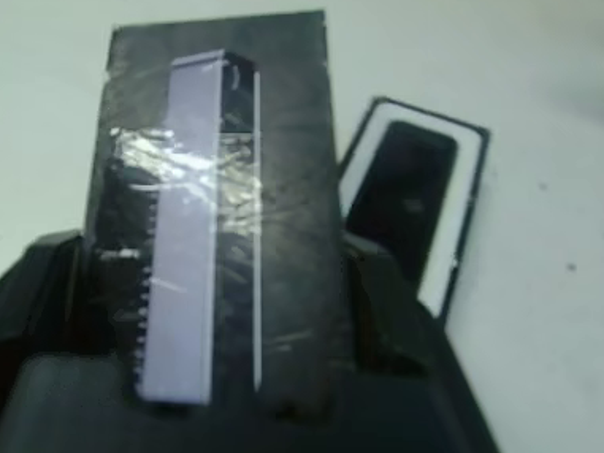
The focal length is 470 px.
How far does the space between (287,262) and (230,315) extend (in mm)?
15

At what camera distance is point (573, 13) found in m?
0.364

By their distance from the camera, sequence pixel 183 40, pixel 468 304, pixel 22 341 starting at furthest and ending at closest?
1. pixel 468 304
2. pixel 183 40
3. pixel 22 341

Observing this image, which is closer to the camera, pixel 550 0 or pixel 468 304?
pixel 468 304

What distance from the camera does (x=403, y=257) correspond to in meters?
0.171

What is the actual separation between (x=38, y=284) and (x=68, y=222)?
108mm

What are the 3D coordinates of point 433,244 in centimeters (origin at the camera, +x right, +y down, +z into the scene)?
(4.5, 0.7, 17.7)

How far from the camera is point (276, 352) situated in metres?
0.081

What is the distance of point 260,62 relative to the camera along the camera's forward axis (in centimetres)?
11.6

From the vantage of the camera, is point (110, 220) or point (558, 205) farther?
point (558, 205)

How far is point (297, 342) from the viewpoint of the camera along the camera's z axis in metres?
0.082

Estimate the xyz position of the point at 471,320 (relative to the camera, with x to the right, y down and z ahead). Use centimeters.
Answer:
(6.1, 3.5, 18.4)

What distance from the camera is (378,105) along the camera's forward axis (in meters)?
0.227

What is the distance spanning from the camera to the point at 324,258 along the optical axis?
0.092 meters

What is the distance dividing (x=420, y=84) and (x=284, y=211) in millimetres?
206

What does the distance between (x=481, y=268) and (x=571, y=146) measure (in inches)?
4.05

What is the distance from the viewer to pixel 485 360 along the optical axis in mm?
174

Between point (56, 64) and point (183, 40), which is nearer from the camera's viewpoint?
point (183, 40)

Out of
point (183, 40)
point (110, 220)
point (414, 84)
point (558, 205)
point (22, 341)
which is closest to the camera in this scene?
point (22, 341)

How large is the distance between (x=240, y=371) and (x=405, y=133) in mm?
161

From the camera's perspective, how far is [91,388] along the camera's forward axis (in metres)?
0.049

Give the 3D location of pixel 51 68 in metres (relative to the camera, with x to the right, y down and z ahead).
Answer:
(-0.130, -0.084, 0.236)

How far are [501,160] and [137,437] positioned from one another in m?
0.235
